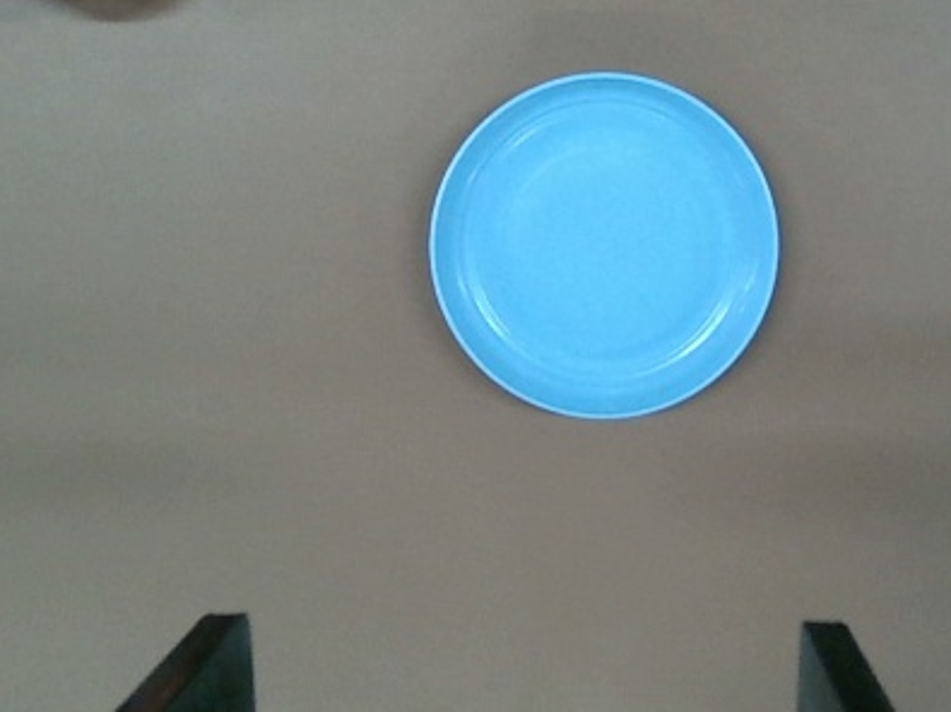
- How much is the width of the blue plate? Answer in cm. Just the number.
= 20.1
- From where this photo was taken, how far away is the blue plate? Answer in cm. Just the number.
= 54.9
